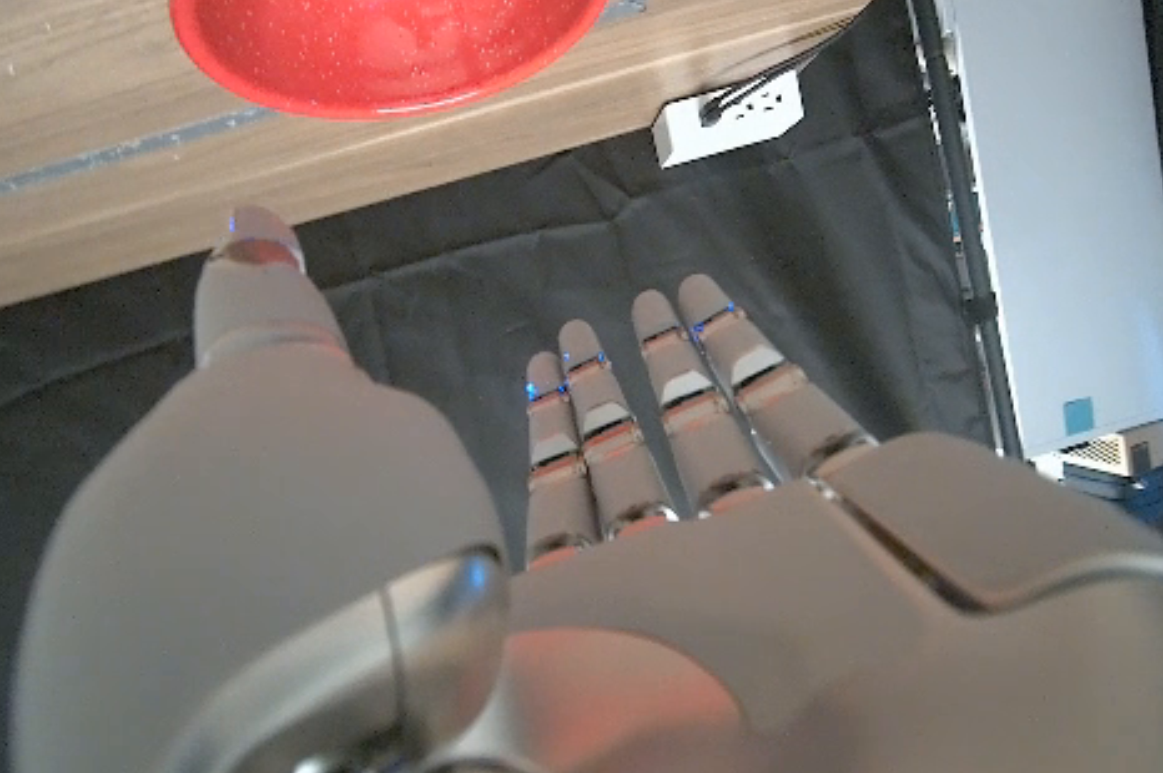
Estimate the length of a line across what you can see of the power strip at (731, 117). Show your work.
True size ≈ 14.0 cm
Opposite edges: (655, 139), (799, 98)
Size in pixels = √((799 − 655)² + (139 − 98)²) = 150 px
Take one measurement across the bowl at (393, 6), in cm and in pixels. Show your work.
True size ≈ 15.6 cm
Opposite edges: (170, 19), (597, 19)
Size in pixels = 597 − 170 = 427 px
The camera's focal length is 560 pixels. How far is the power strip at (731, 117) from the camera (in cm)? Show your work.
Depth = focal length × true size / size in pixels = 560 × 14.0 / 150 = 52.3 cm
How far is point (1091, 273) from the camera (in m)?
1.219
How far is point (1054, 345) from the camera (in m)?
1.244
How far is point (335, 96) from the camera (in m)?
0.260
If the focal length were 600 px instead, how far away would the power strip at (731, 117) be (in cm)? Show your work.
Depth = focal length × true size / size in pixels = 600 × 14.0 / 150 = 56.0 cm
